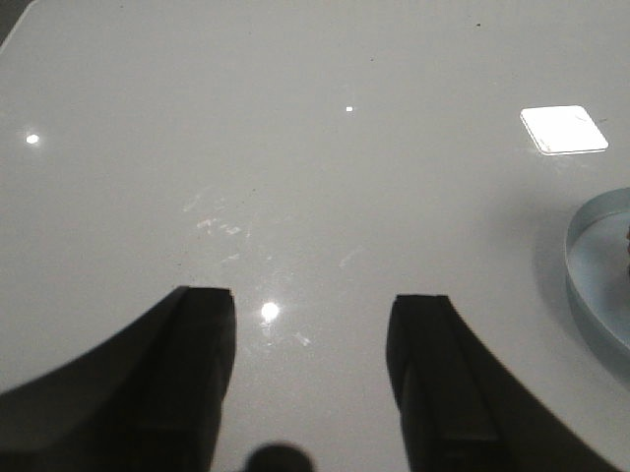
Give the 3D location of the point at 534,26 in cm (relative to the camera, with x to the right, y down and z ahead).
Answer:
(28.4, -24.5, 63.3)

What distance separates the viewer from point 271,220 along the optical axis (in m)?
0.419

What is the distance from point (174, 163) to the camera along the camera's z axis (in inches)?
18.50

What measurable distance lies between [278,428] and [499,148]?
0.331 metres

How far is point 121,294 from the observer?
37.2 centimetres

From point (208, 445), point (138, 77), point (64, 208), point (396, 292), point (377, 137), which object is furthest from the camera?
point (138, 77)

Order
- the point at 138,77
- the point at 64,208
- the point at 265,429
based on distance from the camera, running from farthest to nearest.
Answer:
the point at 138,77
the point at 64,208
the point at 265,429

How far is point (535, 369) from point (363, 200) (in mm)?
189

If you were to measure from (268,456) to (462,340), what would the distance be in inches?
9.45

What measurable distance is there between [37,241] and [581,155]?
0.496 m

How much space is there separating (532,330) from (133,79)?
0.493 meters

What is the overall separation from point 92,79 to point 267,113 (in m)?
0.221

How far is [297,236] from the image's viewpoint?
406 millimetres

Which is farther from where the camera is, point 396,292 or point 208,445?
point 396,292

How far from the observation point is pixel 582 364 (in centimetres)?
32.8

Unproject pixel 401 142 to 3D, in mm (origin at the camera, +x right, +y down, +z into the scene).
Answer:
(86, -72, 484)

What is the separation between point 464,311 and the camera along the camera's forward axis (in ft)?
1.170

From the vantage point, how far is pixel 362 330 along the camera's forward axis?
0.347 m

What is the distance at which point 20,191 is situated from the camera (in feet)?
1.470

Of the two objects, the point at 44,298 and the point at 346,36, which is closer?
the point at 44,298

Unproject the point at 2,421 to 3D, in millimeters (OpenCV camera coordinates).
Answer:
(-42, 28, 64)

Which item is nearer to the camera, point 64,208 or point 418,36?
point 64,208

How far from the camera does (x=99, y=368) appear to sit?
79 mm
